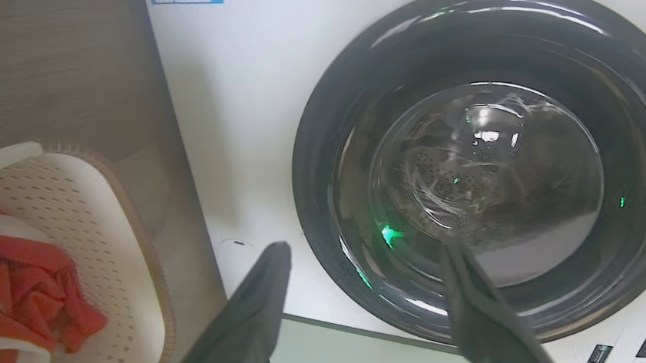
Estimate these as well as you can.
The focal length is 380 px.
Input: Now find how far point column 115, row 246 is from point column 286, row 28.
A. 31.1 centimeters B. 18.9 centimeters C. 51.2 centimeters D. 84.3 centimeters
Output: A
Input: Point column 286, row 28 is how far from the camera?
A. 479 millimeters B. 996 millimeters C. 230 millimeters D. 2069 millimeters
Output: A
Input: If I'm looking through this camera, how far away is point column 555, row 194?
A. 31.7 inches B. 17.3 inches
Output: B
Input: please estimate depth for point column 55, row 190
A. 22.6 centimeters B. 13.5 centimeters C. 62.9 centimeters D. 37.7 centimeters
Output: D
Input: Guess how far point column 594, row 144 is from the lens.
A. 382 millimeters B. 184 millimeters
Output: A
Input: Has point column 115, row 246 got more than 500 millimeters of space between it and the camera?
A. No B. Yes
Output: A
